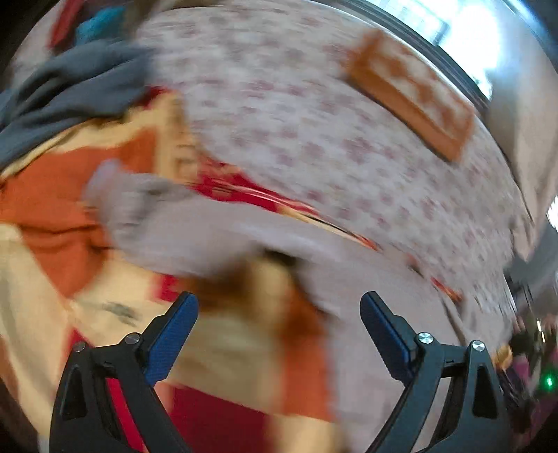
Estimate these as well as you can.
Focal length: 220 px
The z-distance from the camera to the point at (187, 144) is 32.5 cm.
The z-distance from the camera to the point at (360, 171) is 41.0 cm.
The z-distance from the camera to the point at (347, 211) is 42.7 cm.
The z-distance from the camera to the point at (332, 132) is 39.3 cm.
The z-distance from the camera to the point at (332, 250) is 32.8 cm.
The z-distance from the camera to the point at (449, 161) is 40.6 cm.
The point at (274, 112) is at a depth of 37.8 cm.
